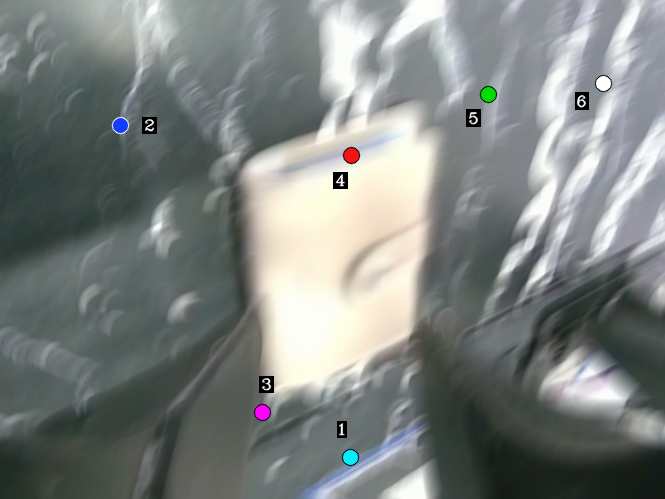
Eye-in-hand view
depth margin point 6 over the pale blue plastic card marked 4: 4.0 in
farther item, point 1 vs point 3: point 1
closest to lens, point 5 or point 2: point 2
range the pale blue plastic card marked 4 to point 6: 7.1 in
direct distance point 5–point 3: 6.9 in
